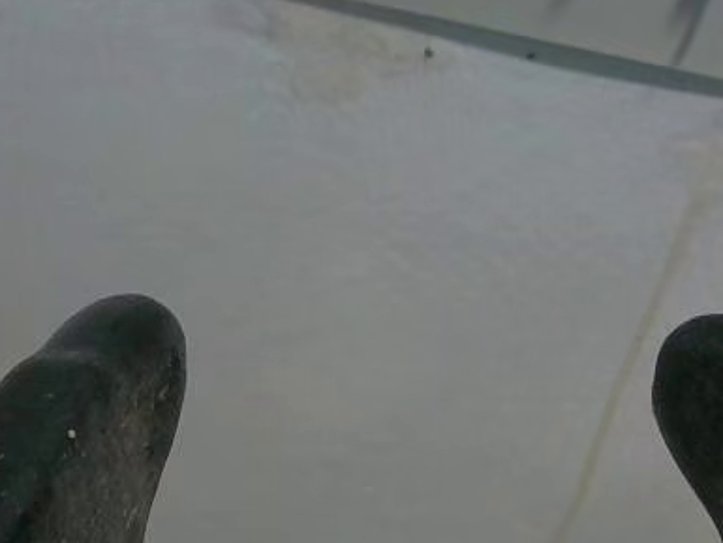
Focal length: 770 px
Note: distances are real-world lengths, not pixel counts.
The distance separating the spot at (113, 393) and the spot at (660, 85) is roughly 39 cm.
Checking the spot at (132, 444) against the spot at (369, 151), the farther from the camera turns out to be the spot at (369, 151).
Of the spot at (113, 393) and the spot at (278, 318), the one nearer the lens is the spot at (113, 393).
